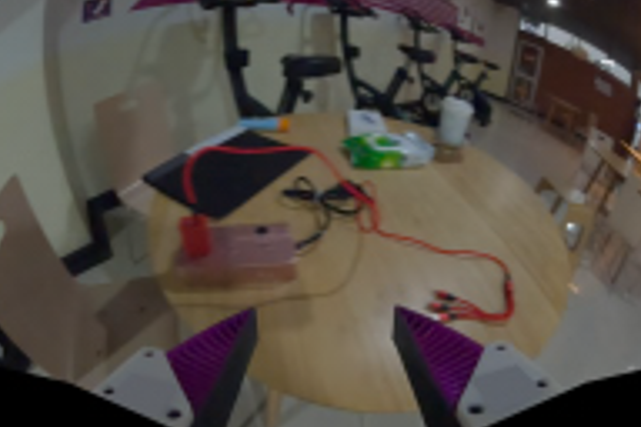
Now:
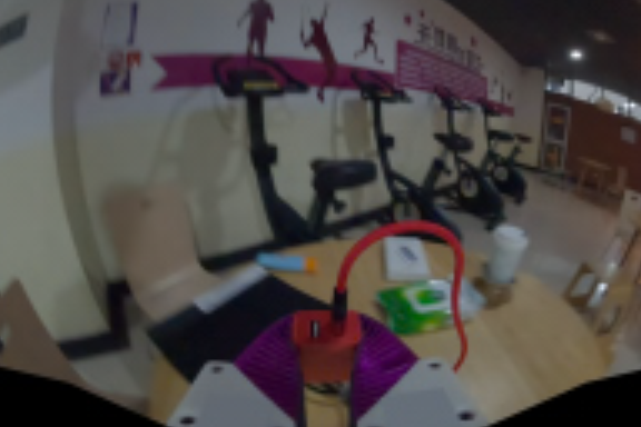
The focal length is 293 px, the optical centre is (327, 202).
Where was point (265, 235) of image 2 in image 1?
hidden
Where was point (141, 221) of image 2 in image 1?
[124, 121]
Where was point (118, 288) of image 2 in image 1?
[98, 204]
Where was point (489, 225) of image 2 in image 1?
hidden
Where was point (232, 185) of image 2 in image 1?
[203, 92]
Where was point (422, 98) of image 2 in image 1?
[389, 17]
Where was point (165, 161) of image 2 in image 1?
[141, 74]
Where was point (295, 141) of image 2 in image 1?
[265, 49]
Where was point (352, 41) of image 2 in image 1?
out of view
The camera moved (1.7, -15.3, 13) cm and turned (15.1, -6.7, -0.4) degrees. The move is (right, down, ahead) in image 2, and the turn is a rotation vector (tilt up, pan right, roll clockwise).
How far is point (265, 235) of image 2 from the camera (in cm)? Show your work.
In image 1: hidden, so can't triangulate
Depth ≈ 223.9 cm
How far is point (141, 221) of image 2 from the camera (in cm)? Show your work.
In image 1: (124, 121)
Lens distortion: too large to triangulate
Depth ≈ 103.4 cm
